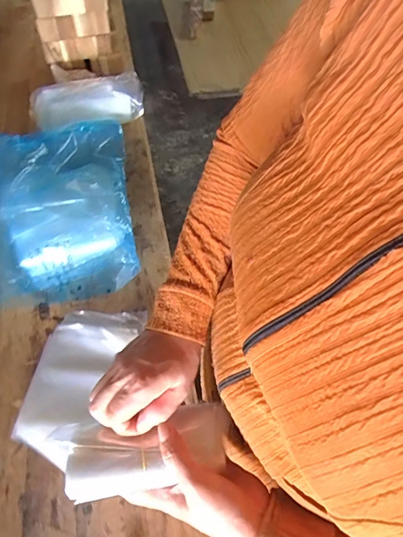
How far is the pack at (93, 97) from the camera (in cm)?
70.5
